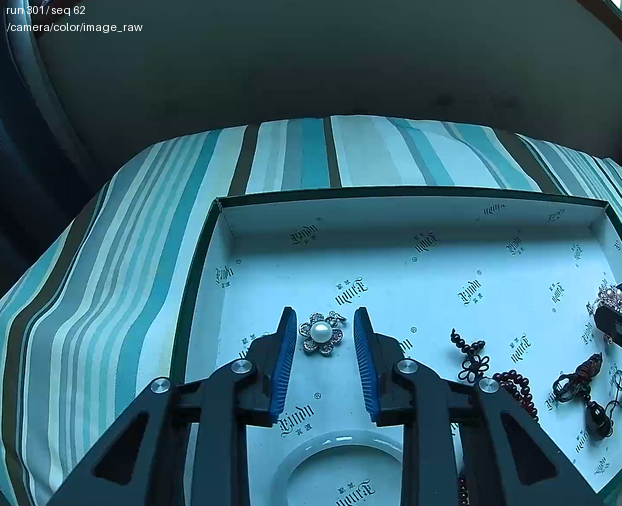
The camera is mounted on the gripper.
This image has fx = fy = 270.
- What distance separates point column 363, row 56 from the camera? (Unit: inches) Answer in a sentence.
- From the viewpoint of this photo, point column 363, row 56 is 15.5 in away.
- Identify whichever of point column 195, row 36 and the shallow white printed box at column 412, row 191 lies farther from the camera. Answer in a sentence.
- Between the shallow white printed box at column 412, row 191 and point column 195, row 36, the one that lies farther from the camera is point column 195, row 36.
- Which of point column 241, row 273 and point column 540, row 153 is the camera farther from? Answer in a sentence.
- Measured from the camera, the farther of point column 241, row 273 and point column 540, row 153 is point column 540, row 153.
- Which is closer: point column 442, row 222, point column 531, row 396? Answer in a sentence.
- When point column 442, row 222 and point column 531, row 396 are compared by distance to the camera, the closer is point column 531, row 396.
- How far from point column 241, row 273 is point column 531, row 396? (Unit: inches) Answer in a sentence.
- Point column 241, row 273 lies at a distance from point column 531, row 396 of about 7.1 in.
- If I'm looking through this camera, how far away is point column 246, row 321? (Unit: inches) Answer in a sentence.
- Point column 246, row 321 has a depth from the camera of 5.5 in.
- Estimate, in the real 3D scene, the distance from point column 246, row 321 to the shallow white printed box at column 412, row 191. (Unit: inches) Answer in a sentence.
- The actual distance between point column 246, row 321 and the shallow white printed box at column 412, row 191 is close to 4.6 in.
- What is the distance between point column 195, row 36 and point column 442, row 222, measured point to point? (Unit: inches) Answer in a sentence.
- The Euclidean distance from point column 195, row 36 to point column 442, row 222 measures 20.1 in.
